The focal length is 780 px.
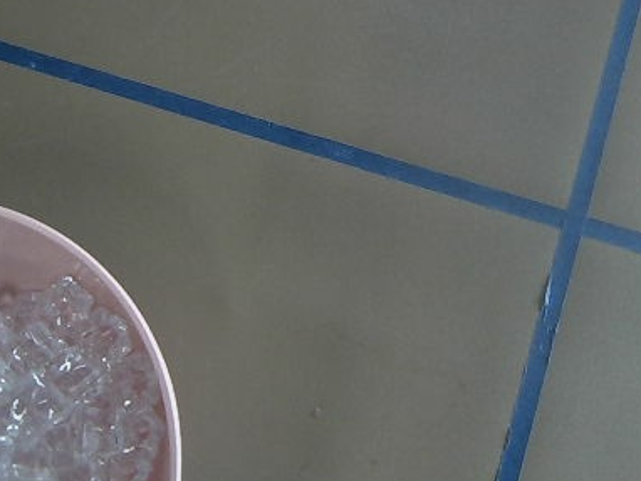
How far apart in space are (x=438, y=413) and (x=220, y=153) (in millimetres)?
167

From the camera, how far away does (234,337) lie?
38.2cm

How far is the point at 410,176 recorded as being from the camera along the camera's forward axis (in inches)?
15.31

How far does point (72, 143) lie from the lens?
39.7 cm

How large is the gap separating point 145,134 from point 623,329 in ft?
0.841

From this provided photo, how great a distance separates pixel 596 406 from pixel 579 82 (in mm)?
161

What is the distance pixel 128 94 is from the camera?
39.9cm

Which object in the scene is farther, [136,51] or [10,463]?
[136,51]

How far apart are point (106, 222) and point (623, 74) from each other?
0.899 ft

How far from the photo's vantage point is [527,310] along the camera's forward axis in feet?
1.244

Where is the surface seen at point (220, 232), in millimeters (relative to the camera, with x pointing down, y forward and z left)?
(-4, 389, 50)

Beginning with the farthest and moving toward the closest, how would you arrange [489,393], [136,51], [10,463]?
[136,51]
[489,393]
[10,463]

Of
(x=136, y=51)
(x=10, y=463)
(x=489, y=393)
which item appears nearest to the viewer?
(x=10, y=463)

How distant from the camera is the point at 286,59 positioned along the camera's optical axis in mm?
398

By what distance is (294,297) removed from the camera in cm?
38.4

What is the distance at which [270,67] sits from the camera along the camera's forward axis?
398mm

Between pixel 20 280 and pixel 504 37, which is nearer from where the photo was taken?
pixel 20 280

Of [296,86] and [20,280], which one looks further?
[296,86]

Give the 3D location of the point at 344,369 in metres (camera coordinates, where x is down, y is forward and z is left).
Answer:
(0.062, 0.379, -0.012)

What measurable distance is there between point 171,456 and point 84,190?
159mm

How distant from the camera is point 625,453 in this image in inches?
14.58

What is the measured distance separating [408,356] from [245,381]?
0.079 metres

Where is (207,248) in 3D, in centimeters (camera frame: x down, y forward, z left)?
(0.4, 38.8, 5.6)
